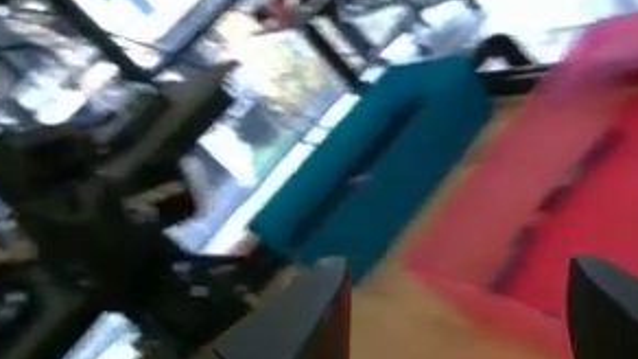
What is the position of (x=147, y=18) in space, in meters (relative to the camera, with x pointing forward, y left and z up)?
(3.605, 0.834, 0.796)

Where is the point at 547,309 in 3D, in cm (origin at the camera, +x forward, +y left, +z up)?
(45.2, -14.9, -8.5)

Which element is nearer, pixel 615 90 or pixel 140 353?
pixel 615 90

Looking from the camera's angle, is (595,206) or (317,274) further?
(595,206)

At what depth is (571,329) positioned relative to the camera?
0.101 m

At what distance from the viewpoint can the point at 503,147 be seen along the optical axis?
51.7 centimetres

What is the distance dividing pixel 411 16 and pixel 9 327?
119.18 inches

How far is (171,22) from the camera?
3.644 metres

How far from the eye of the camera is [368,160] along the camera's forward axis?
33.44 inches

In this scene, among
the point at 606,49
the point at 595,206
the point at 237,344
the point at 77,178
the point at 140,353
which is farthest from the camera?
the point at 140,353

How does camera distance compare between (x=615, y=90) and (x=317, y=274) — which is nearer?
(x=317, y=274)

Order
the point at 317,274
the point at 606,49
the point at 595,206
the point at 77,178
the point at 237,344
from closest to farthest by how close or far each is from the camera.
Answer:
the point at 237,344, the point at 317,274, the point at 595,206, the point at 606,49, the point at 77,178

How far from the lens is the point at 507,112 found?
69.3 cm

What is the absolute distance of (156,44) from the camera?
3598 mm

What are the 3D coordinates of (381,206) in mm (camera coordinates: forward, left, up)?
(659, -60, -25)

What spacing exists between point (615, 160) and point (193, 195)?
0.354m

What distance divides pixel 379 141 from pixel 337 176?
0.069m

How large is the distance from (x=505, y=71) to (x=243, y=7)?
302.8 cm

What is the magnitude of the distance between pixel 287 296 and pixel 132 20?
3697 mm

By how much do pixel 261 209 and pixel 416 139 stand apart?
0.716 feet

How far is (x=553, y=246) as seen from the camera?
1.617 ft

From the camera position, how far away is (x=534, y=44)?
3082mm

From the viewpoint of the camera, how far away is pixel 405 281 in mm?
605
